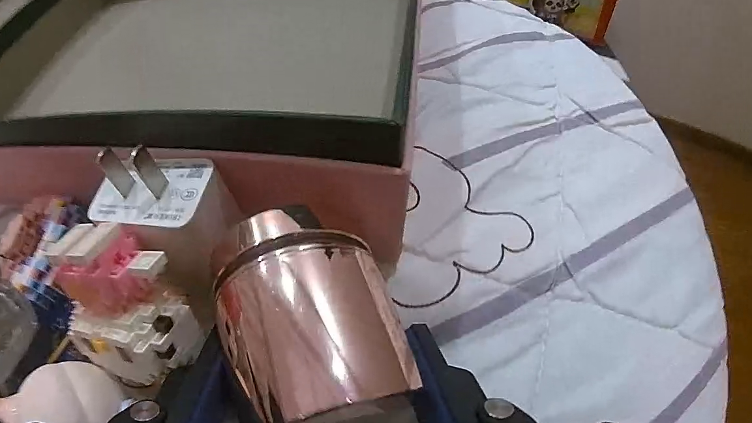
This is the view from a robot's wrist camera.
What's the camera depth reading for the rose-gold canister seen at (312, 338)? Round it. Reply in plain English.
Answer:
Relative to the camera, the rose-gold canister seen at (312, 338) sits at a depth of 3 inches.
